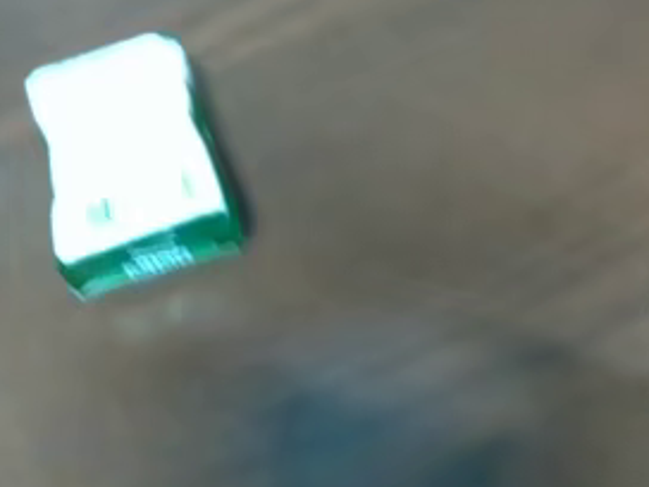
Input: The spot at pixel [251, 371] closer than the spot at pixel [311, 82]?
Output: yes
Input: Next, the distance between the spot at pixel [311, 82] and the spot at pixel [413, 378].
Output: Around 12.9 centimeters, point to point.
Input: farther from camera: the spot at pixel [440, 139] or the spot at pixel [413, 378]?
Output: The spot at pixel [440, 139] is the more distant one.
Input: Depth of the spot at pixel [325, 464] from the viewer?
Output: It's 21.1 centimeters away.
Input: Estimate the distance between the camera and the spot at pixel [621, 41].
Output: Its depth is about 28.9 centimeters.
Input: How far is it from the spot at pixel [621, 41] over to the spot at pixel [251, 371]?
Output: Looks like 18.4 centimeters.
Input: What's the distance from my viewpoint to the spot at pixel [349, 41]?
Output: I'd estimate 30.8 centimeters.
